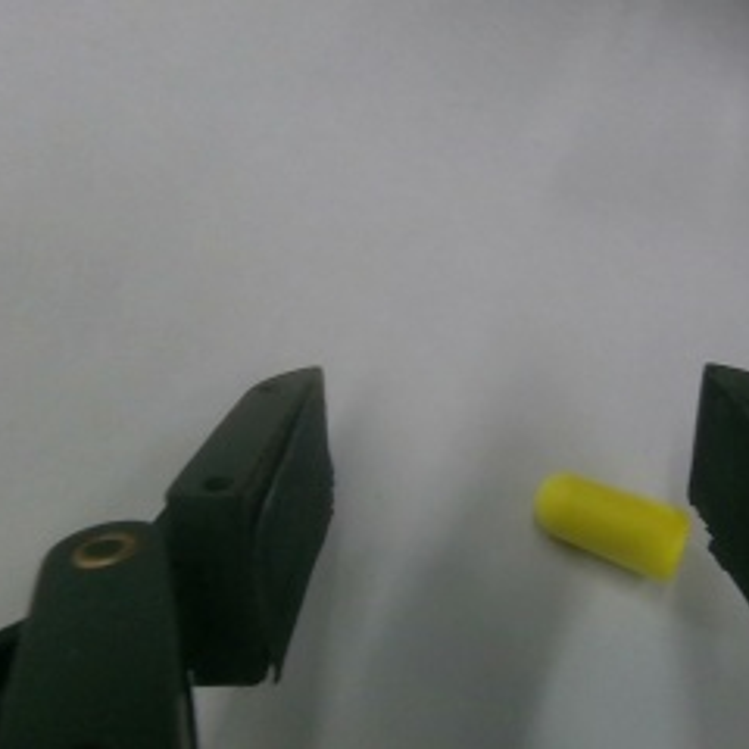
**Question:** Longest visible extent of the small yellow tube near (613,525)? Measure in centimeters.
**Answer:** 2.5 centimeters

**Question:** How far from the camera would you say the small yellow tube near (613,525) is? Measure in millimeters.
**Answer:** 115 millimeters

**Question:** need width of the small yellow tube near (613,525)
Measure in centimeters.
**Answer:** 1.2 centimeters

